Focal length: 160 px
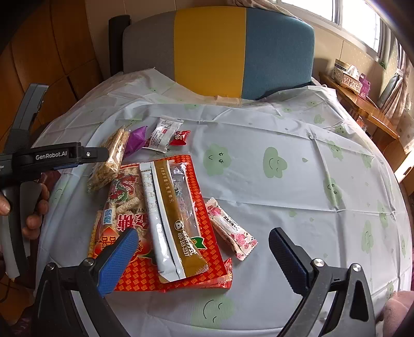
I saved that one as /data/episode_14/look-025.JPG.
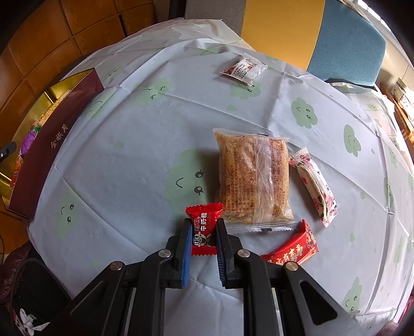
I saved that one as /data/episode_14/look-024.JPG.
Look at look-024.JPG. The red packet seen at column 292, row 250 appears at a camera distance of 103 millimeters.
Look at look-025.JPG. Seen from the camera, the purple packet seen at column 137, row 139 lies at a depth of 247 millimeters.
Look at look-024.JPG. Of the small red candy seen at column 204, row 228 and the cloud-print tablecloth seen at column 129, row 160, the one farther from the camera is the cloud-print tablecloth.
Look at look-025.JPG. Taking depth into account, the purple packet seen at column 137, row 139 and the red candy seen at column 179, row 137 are 75 millimeters apart.
